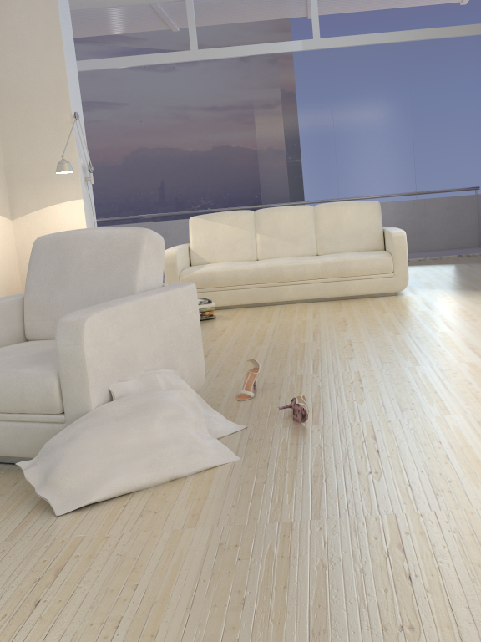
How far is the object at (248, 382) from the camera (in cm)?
359.4
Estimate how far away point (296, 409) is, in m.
3.099
